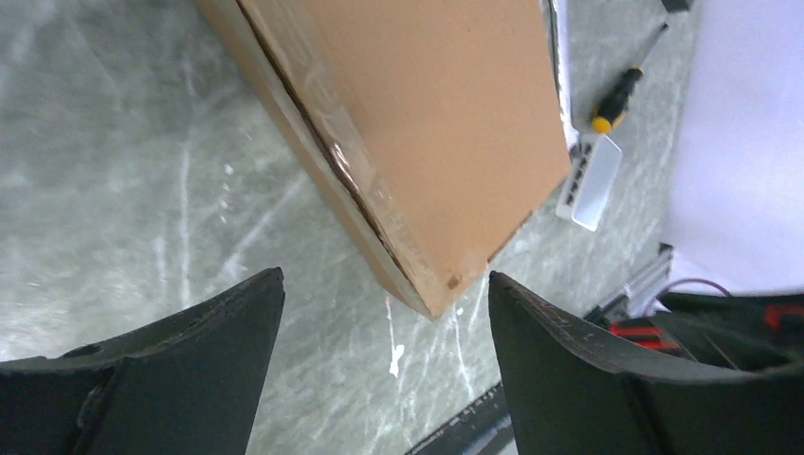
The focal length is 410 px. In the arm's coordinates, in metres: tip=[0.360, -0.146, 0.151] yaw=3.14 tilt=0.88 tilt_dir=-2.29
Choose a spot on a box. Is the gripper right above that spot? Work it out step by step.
Box: at (403, 85)
Where the gripper would land: (253, 211)
Error right in the picture ≈ 0.064 m
Error up in the picture ≈ 0.073 m
Picture right, in the arm's axes = (cos(yaw), sin(yaw)) = (cos(3.14), sin(3.14)) = (-1.000, 0.002)
Picture up, in the arm's axes = (-sin(yaw), cos(yaw)) = (-0.002, -1.000)
Move = error right · picture right + error up · picture up = 0.064 · (-1.000, 0.002) + 0.073 · (-0.002, -1.000) = (-0.064, -0.073) m
New position = tip + move = (0.360, -0.146) + (-0.064, -0.073) = (0.296, -0.219) m
Length of the move = √((-0.064)² + (-0.073)²) = 0.097 m
Lined up (within 0.02 m)? 0.097 ≥ 0.02, so no
